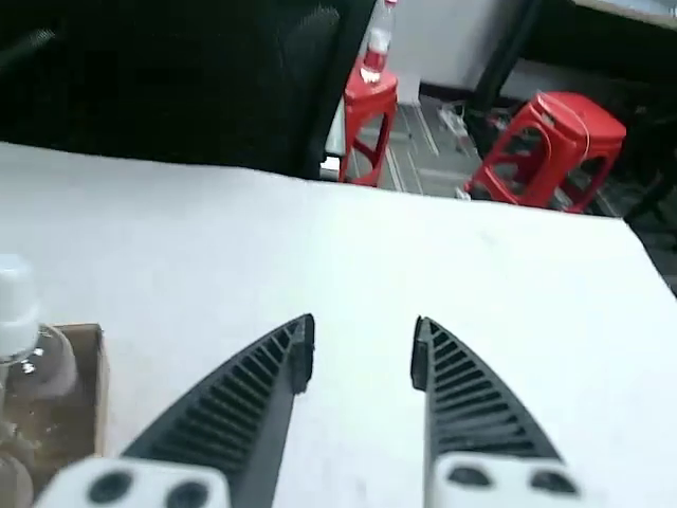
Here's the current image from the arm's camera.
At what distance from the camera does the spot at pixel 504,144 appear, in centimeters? The spot at pixel 504,144 sits about 175.3 cm away.
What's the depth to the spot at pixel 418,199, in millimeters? Estimated at 500 mm.
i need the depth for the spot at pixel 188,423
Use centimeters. That's 8.9 cm.
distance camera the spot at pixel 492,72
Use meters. Maybe 2.077 m.
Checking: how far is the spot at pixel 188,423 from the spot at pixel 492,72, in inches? Close to 88.4 in.
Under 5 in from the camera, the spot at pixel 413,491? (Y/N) N
